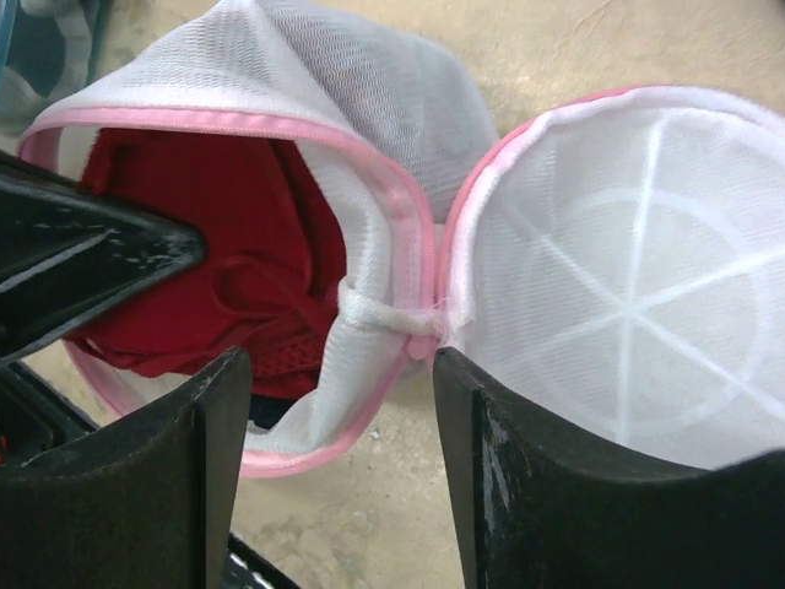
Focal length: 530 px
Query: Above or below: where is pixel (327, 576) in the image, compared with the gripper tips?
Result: below
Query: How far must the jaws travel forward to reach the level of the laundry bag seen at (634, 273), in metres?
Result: about 0.05 m
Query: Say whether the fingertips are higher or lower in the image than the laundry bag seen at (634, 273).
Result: lower
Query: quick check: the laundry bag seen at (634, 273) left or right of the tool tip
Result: right
